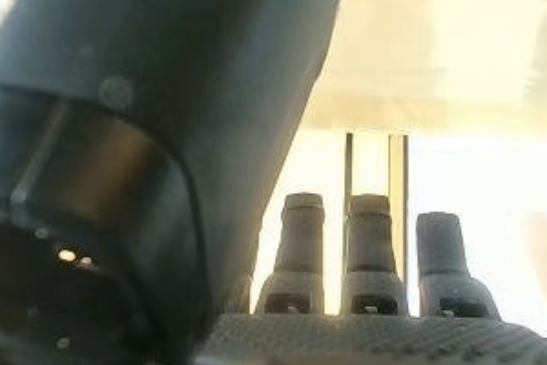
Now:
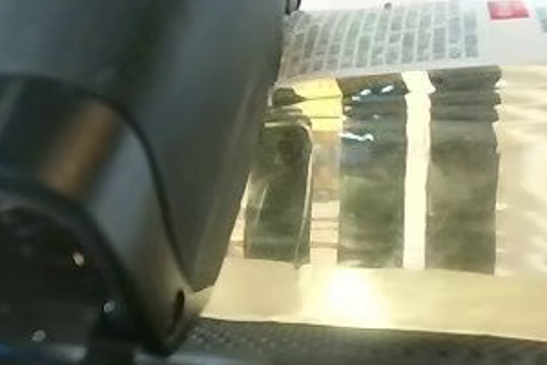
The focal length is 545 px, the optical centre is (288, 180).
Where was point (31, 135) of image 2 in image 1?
on the gripper
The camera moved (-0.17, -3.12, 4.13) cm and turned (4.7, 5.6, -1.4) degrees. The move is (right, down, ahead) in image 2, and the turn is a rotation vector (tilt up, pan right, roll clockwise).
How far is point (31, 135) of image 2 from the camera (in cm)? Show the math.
Same point in image 1: it moves with the camera, so can't triangulate
Depth ~ 4.8 cm
